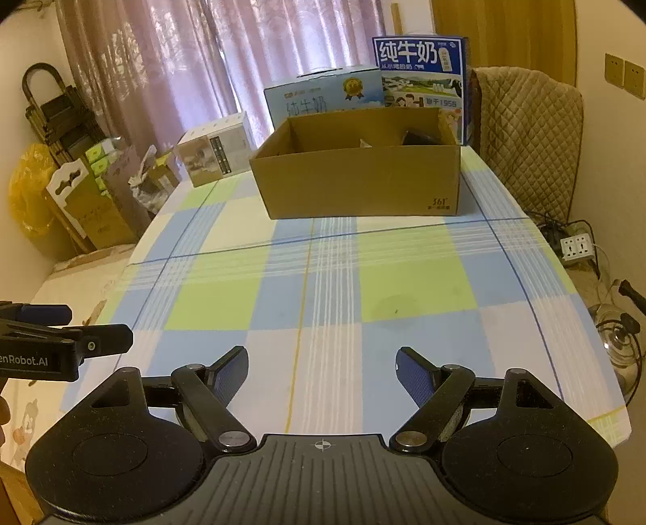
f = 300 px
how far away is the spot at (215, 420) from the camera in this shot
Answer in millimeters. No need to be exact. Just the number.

63

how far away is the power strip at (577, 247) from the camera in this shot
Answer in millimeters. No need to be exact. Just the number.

647

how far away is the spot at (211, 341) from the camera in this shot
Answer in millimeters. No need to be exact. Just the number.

378

